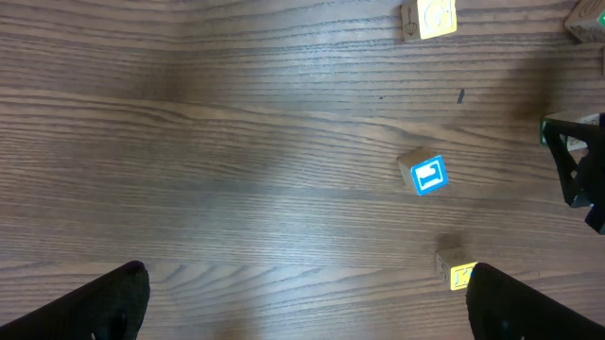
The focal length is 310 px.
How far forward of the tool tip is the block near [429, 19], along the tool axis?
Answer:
About 0.190 m along the axis.
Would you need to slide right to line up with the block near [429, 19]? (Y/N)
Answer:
Y.
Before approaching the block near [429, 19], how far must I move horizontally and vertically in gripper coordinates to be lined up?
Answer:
Shift 0.097 m to the right and 0.074 m up.
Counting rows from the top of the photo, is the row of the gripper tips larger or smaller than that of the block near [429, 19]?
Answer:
The row number is larger for the gripper tips.
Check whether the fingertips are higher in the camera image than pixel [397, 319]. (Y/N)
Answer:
Y.
